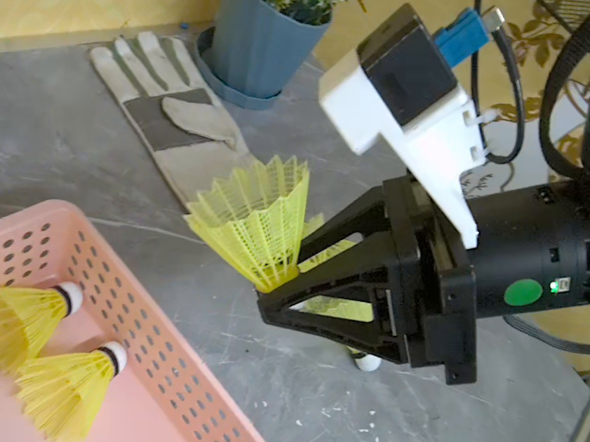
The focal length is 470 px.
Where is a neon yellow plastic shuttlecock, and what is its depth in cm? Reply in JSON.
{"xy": [12, 315], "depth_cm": 33.1}
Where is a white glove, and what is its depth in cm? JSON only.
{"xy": [180, 119], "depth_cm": 55.7}
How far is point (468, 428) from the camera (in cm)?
52.0
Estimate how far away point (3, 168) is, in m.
0.439
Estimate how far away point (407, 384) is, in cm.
51.5
